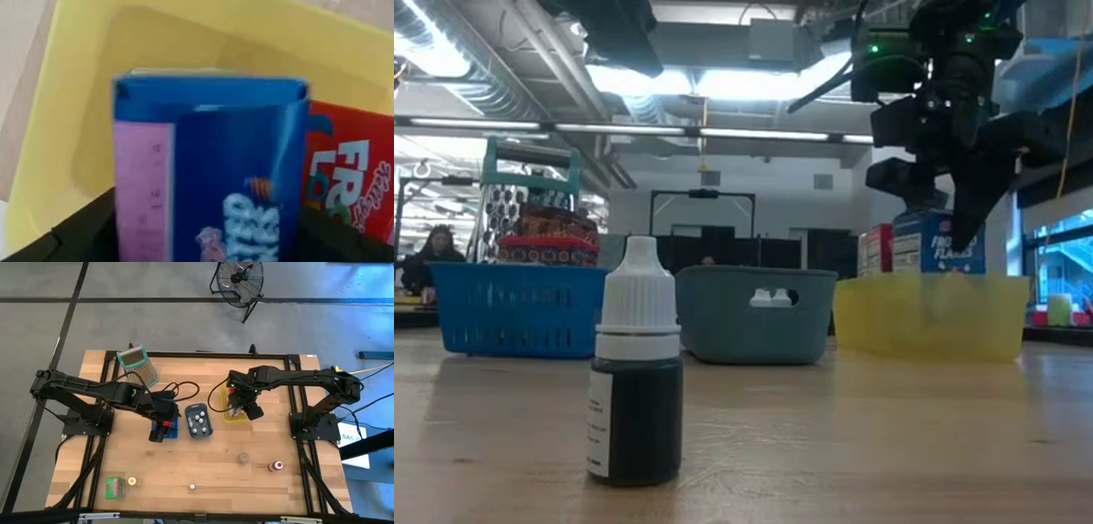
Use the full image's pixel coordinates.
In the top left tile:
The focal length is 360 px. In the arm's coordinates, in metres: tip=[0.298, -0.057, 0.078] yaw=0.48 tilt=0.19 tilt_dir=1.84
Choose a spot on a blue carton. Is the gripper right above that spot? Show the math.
Blue carton: pixel (210, 199)
Where the gripper would land: (197, 203)
Gap right in the picture ≈ -0.003 m
Gap up in the picture ≈ 0.013 m
Picture right, in the arm's axes = (cos(yaw), sin(yaw)) = (cos(0.48), sin(0.48)) = (0.887, 0.462)
Picture up, in the arm's axes = (-sin(yaw), cos(yaw)) = (-0.462, 0.887)
Move = gap right × picture right + gap up × picture up = -0.003 × (0.887, 0.462) + 0.013 × (-0.462, 0.887) = (-0.009, 0.010) m
New position = tip + move = (0.298, -0.057) + (-0.009, 0.010) = (0.289, -0.047) m
Length of the move = √((-0.009)² + 0.010²) = 0.013 m
Lined up (within 0.02 m)? 0.013 < 0.02, so yes
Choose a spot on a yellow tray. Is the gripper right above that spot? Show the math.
Yellow tray: pixel (141, 45)
Where the gripper would land: (197, 203)
Gap right in the picture ≈ -0.019 m
Gap up in the picture ≈ 0.055 m
Picture right, in the arm's axes = (cos(yaw), sin(yaw)) = (cos(0.48), sin(0.48)) = (0.887, 0.462)
Picture up, in the arm's axes = (-sin(yaw), cos(yaw)) = (-0.462, 0.887)
Move = gap right × picture right + gap up × picture up = -0.019 × (0.887, 0.462) + 0.055 × (-0.462, 0.887) = (-0.042, 0.040) m
New position = tip + move = (0.298, -0.057) + (-0.042, 0.040) = (0.256, -0.017) m
Length of the move = √((-0.042)² + 0.040²) = 0.058 m
Lined up (within 0.02 m)? 0.058 ≥ 0.02, so no
